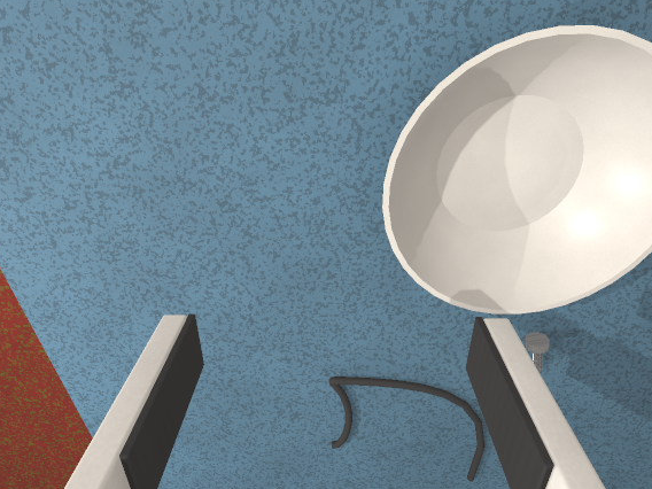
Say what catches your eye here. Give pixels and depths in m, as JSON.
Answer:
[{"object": "bolt", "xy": [537, 347], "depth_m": 0.280}, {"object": "bowl", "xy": [540, 170], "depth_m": 0.231}]

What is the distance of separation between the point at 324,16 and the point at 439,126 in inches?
2.97

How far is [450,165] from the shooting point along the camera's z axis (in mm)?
231

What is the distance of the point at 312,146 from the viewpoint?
231 millimetres

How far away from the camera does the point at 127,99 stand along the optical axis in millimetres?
221

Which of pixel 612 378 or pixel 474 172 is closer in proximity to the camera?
pixel 474 172

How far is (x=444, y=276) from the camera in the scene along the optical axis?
0.774 feet

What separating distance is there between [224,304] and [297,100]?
0.142m

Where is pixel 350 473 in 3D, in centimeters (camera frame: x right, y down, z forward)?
(2.1, 19.9, 37.5)

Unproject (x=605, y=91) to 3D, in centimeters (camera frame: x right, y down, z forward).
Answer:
(12.8, -7.0, 19.9)

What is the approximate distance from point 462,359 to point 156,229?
0.733ft

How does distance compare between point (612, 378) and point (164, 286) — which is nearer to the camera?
point (164, 286)

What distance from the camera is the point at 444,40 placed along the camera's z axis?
205mm

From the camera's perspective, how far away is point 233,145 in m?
0.232

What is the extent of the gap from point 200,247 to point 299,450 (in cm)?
20.4

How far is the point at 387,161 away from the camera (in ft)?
0.770

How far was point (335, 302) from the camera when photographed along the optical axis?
0.929 feet
